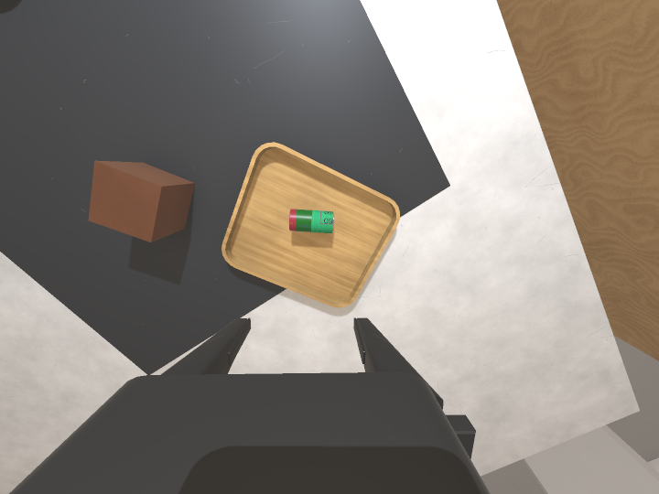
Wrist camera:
1. Which is nearer in depth, the tray near (304,253) or the cube near (139,199)?
Of the tray near (304,253) and the cube near (139,199), nearest the camera position is the cube.
2. need distance the tray near (304,253) to the battery near (311,220)
Answer in millimeters. No need to be exact.
The actual distance between the tray near (304,253) and the battery near (311,220) is close to 56 mm.
3. how about the battery near (311,220), is it farther than 400 mm from the camera
No.
4. I'd like the distance from the camera to point (281,295). Answer in millimeters. No need to be exact.
Seen from the camera, point (281,295) lies at a depth of 327 mm.
5. Point (156,272) is it farther from camera than point (617,244)?
No.
